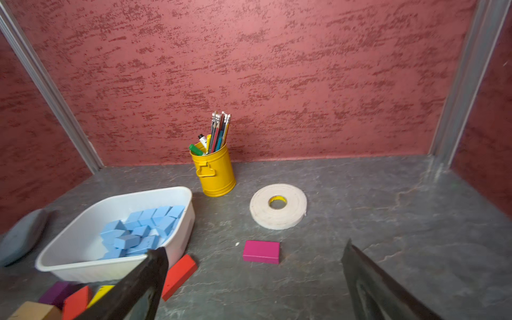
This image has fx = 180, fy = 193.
> Give the fingertip-relative position of the red block at (182, 270), gripper frame.
(A) left: 11.7 centimetres, down: 19.9 centimetres and forward: 12.2 centimetres (B) right: 11.7 centimetres, down: 19.9 centimetres and forward: 12.2 centimetres (C) left: 11.7 centimetres, up: 19.9 centimetres and forward: 12.2 centimetres (D) right: 11.7 centimetres, up: 19.9 centimetres and forward: 12.2 centimetres
A
> Estimate how much forward motion is left before the fingertips come level with the small blue block at (127, 241).
(A) 25.5 centimetres (B) 16.9 centimetres
B
> left or right for the small blue block at (127, 241)
(A) left (B) right
A
